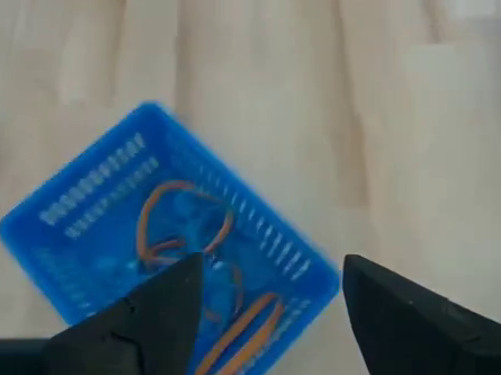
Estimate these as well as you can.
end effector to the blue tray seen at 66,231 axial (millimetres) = 114
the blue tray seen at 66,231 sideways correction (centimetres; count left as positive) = 12.5
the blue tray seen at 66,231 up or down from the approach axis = down
